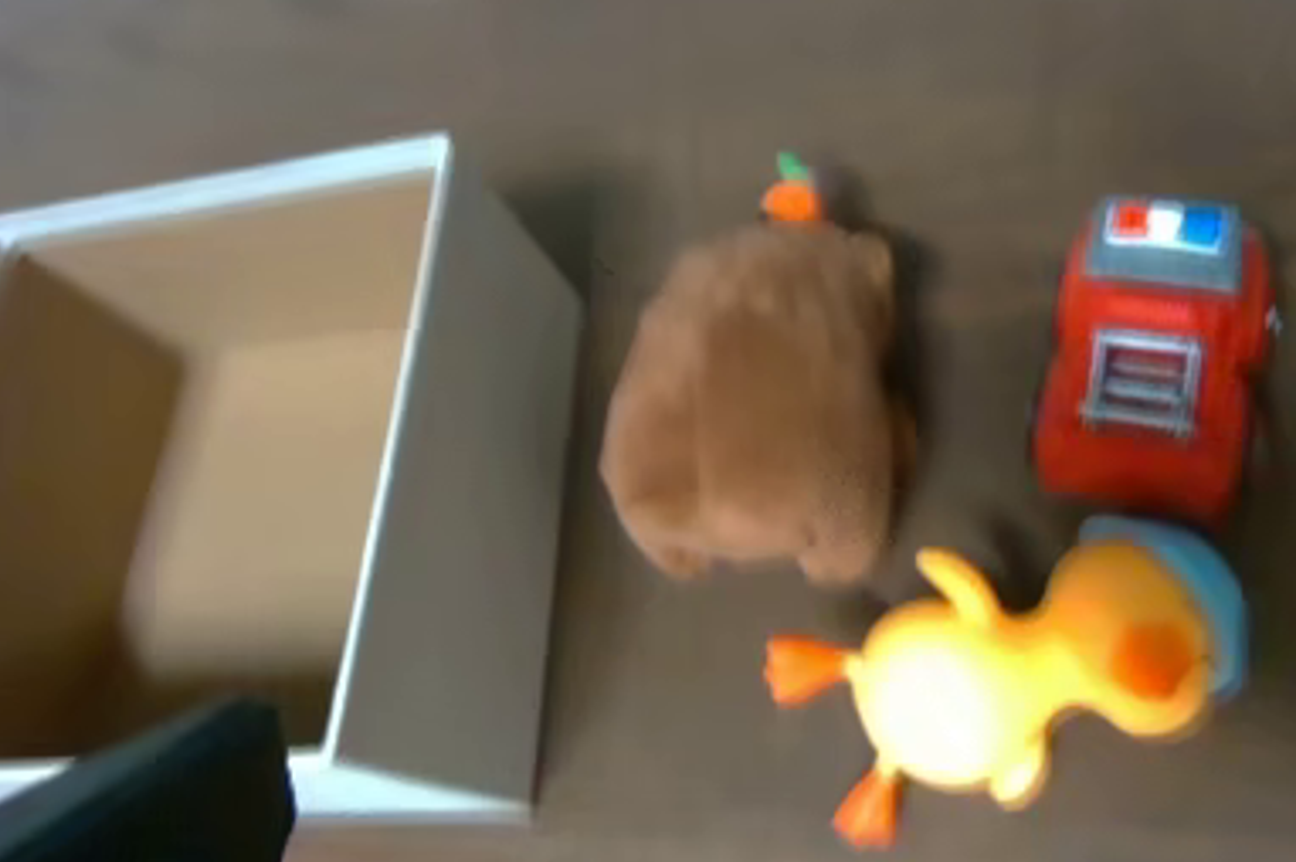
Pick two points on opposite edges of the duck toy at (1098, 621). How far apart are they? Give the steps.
Real span ≈ 10.2 cm
Edge pixels: (865, 727), (1227, 564)
Span in the image = √((1227 − 865)² + (727 − 564)²) = 397 px
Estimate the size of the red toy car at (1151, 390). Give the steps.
Real span ≈ 8.4 cm
Edge pixels: (1127, 511), (1188, 205)
Span in the image = √((1188 − 1127)² + (511 − 205)²) = 312 px
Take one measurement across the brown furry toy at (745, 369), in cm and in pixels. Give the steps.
Real span ≈ 7.4 cm
Edge pixels: (625, 362), (882, 379)
Span in the image = √((882 − 625)² + (379 − 362)²) = 258 px
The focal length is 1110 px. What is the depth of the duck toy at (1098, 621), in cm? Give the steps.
Depth = focal length × real span ÷ span in the image = 1110 × 10.2 ÷ 397 = 28.5 cm
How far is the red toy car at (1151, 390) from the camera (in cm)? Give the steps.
Depth = focal length × real span ÷ span in the image = 1110 × 8.4 ÷ 312 = 29.9 cm
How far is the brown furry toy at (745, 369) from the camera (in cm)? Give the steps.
Depth = focal length × real span ÷ span in the image = 1110 × 7.4 ÷ 258 = 31.8 cm
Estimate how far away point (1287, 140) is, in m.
0.373
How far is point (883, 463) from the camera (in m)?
0.323
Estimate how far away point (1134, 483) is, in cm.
29.6
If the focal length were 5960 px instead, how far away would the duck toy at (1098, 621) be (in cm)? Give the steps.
Depth = focal length × real span ÷ span in the image = 5960 × 10.2 ÷ 397 = 153.1 cm
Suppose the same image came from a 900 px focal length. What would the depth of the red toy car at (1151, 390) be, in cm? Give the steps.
Depth = focal length × real span ÷ span in the image = 900 × 8.4 ÷ 312 = 24.2 cm
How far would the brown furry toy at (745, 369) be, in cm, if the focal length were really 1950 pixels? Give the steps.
Depth = focal length × real span ÷ span in the image = 1950 × 7.4 ÷ 258 = 55.9 cm
